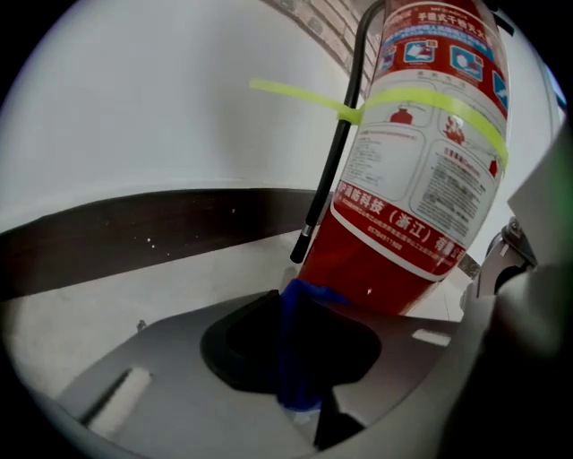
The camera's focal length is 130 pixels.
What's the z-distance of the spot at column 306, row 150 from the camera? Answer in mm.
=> 213 mm
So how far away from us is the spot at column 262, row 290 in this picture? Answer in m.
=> 0.155 m
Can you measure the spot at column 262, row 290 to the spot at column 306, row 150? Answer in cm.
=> 22.7 cm
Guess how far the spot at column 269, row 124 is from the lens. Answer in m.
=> 0.155 m
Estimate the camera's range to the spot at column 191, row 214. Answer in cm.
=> 13.3 cm
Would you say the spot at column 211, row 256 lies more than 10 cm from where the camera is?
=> Yes
